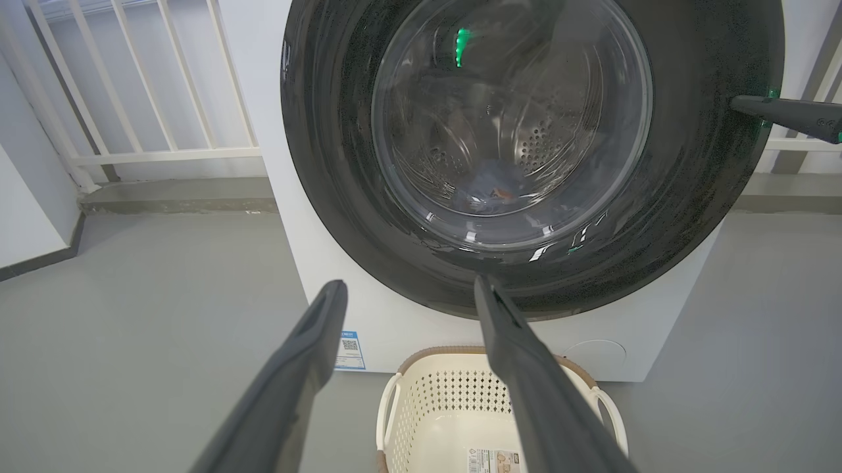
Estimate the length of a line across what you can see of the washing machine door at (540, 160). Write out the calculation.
Actual size ≈ 46.7 cm
Opposite edges: (293, 160), (758, 160)
Size in the image = 758 - 293 = 465 px
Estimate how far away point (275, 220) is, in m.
1.165
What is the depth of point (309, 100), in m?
0.324
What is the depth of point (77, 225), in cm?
115.2
